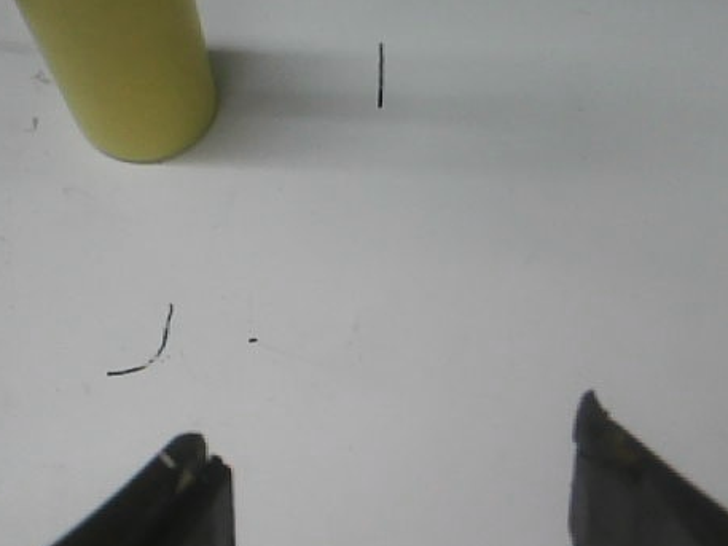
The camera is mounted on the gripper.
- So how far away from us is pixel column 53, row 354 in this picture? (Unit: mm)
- 311 mm
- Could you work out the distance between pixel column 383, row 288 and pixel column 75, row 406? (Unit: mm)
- 128 mm
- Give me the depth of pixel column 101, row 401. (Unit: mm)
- 303 mm
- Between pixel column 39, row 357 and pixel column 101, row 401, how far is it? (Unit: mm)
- 32 mm
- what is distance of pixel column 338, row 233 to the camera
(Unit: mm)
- 338 mm
